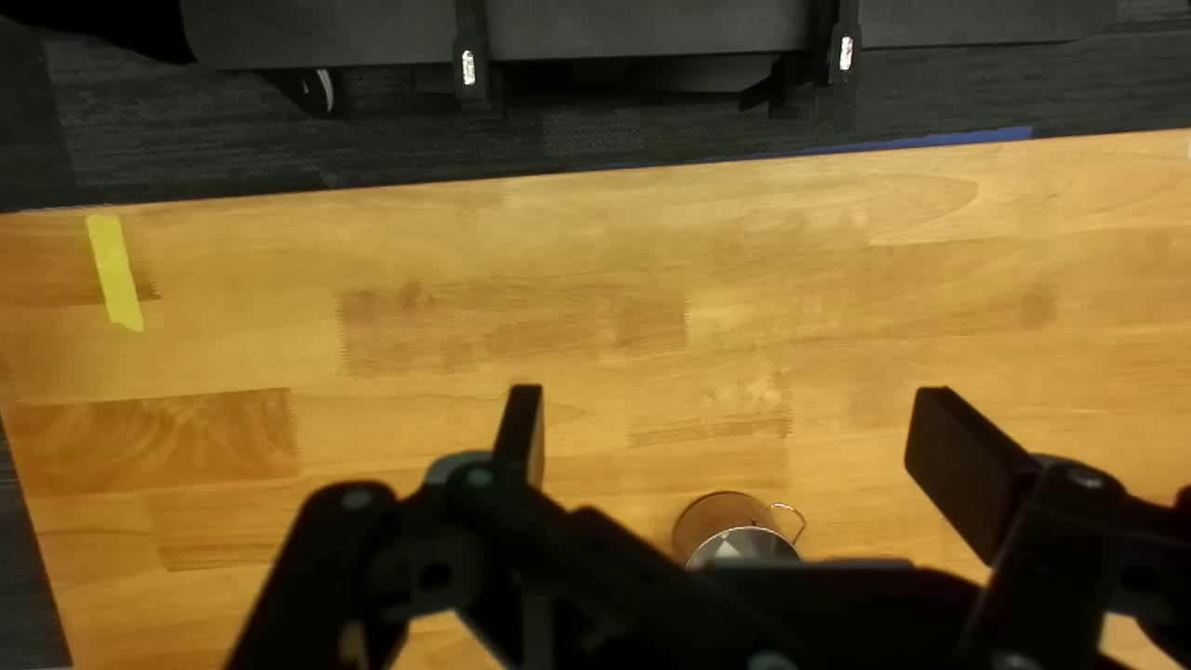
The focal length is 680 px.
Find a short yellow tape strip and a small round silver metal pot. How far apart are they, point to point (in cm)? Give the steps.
Short yellow tape strip: at (113, 272), depth ≈ 52.1 cm
Small round silver metal pot: at (726, 522), depth ≈ 53.3 cm
Gap in the image plane ≈ 50.8 cm
Depth gap = 53.3 - 52.1 = 1.2 cm
Total distance = √(gap in the image plane² + depth gap²) = √(50.8² + 1.2²) = 50.8 cm
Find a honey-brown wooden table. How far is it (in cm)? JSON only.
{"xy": [557, 250], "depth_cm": 52.2}
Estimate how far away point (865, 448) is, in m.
0.564
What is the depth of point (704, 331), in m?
0.538
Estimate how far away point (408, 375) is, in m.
0.544
